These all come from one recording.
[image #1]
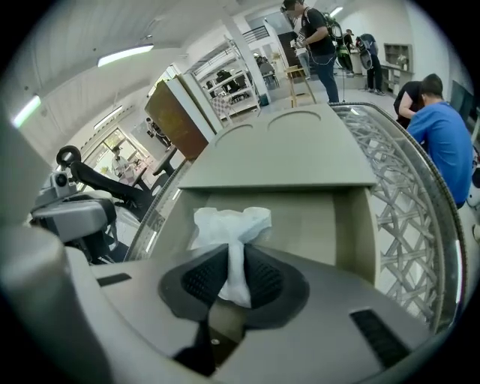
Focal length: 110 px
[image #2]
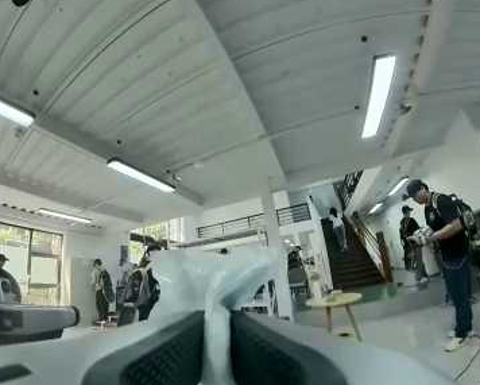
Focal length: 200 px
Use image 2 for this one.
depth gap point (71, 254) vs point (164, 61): 2.656 m
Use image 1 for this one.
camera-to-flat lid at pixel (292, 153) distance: 0.107 m
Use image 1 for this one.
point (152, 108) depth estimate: 0.229 m
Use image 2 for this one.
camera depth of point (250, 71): 1.835 m
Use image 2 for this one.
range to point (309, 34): 1.524 m
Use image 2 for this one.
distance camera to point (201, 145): 2.781 m
